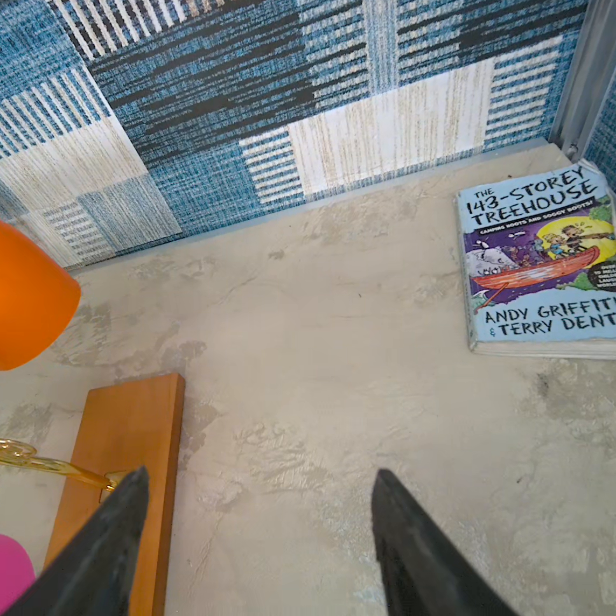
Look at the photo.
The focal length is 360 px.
How much left-right adjustment before the fingers are lined up with the book at pixel (557, 298)?
=> Right: 26cm.
Would the gripper still be short of the book at pixel (557, 298) after advancing 30cm in the direction it points?
=> No.
